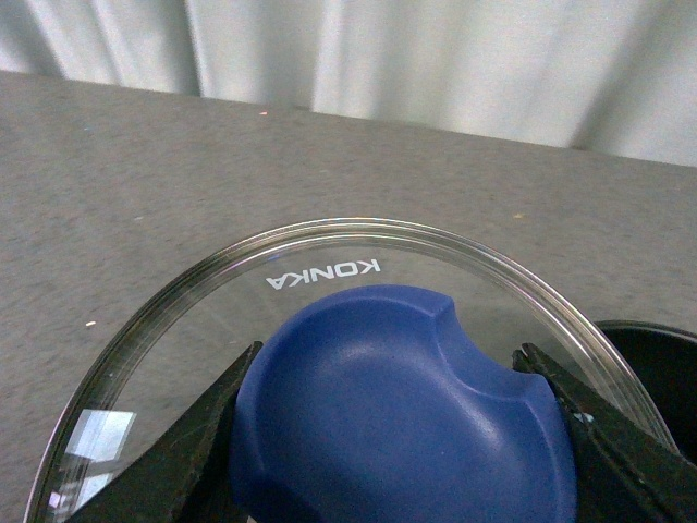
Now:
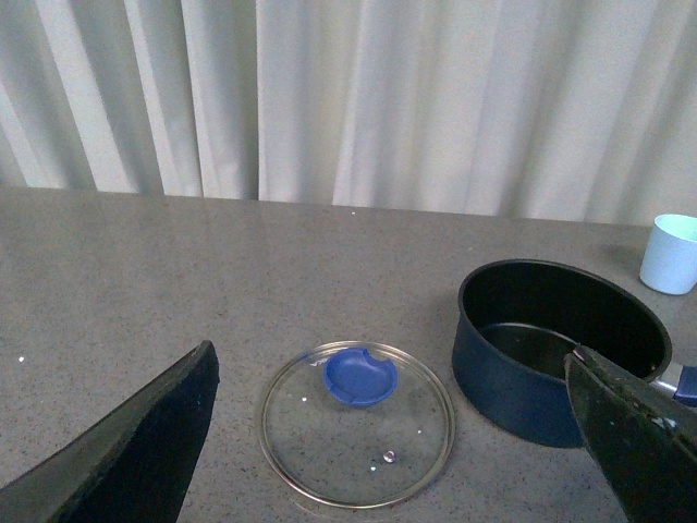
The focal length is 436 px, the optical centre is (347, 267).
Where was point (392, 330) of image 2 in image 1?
hidden
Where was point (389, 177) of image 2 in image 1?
[404, 72]
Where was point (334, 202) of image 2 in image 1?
[315, 107]
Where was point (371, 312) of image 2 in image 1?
hidden
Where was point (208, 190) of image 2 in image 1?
[125, 74]
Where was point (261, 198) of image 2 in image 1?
[206, 95]
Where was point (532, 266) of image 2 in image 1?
[648, 335]
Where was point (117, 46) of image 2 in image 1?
out of view
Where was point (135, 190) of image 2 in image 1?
[20, 68]
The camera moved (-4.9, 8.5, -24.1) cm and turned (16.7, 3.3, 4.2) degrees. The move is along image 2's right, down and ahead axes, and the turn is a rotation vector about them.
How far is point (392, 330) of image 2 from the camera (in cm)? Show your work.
In image 1: hidden, so can't triangulate
Estimated depth ≈ 47.9 cm
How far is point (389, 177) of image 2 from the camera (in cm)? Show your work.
In image 1: (404, 72)
Lens distortion: small
Corrected for the turn = (404, 72) rotated by (-16.7, -3.3, -4.2) degrees = (366, 209)
Parallax in y = 209 − 177 = 32 px
Pixels from centre = 209 − 267 = -58 px
Depth = (focal length × move down − pixels from centre × move ahead) / parallax = (436 × 8.5 − (-58) × (-24.1)) / 32 = (3706 − 1397.8) / 32 = 2308.2 / 32 = 72.1 cm
